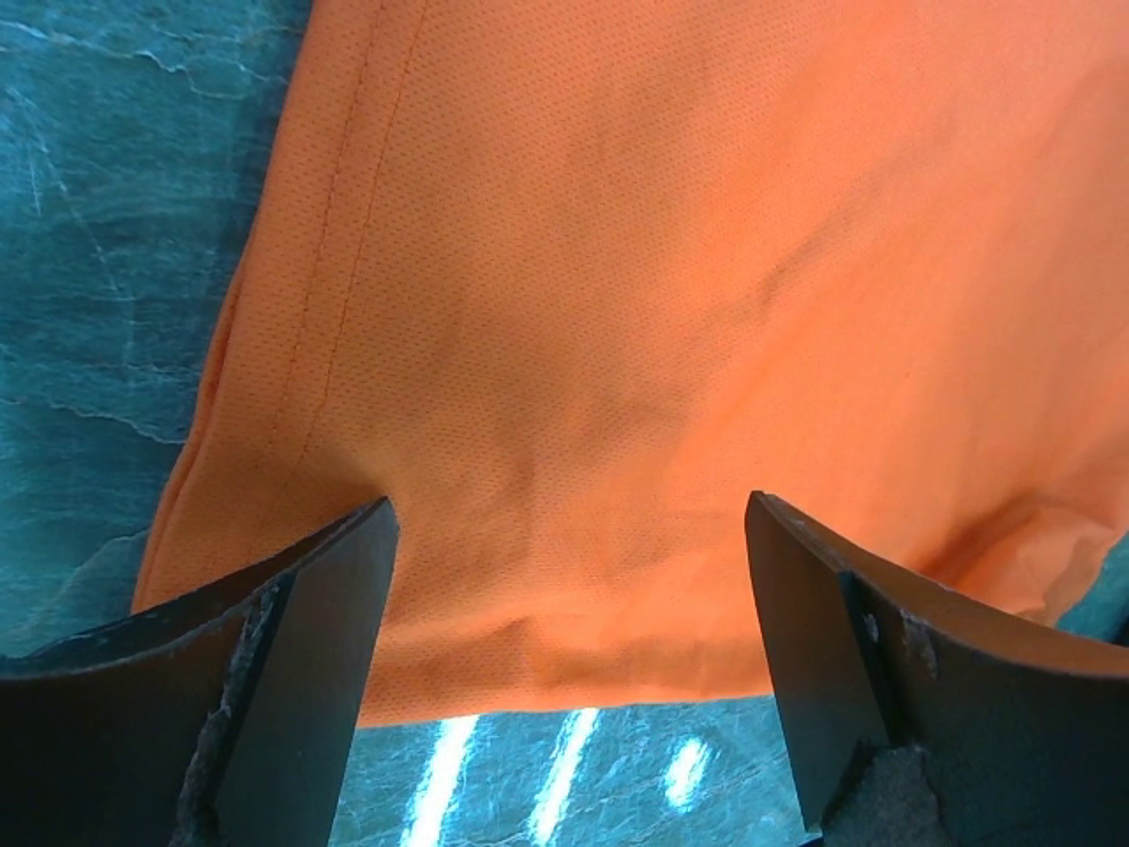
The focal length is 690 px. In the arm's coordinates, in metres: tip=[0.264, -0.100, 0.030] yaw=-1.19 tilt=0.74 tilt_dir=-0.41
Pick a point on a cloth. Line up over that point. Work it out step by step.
Cloth: pixel (597, 269)
Where the gripper would land: (516, 473)
Error right in the image ≈ 0.022 m
Error up in the image ≈ 0.047 m
Image right, in the arm's axes = (cos(yaw), sin(yaw)) = (cos(-1.19), sin(-1.19)) = (0.372, -0.928)
Image up, in the arm's axes = (-sin(yaw), cos(yaw)) = (0.928, 0.372)
Move = error right * image right + error up * image up = 0.022 * (0.372, -0.928) + 0.047 * (0.928, 0.372) = (0.052, -0.003) m
Target = tip + move = (0.264, -0.100) + (0.052, -0.003) = (0.316, -0.103) m
Length of the move = sqrt(0.052^2 + (-0.003)^2) = 0.052 m
Lined up already (within 0.02 m)? 0.052 >= 0.02, so no
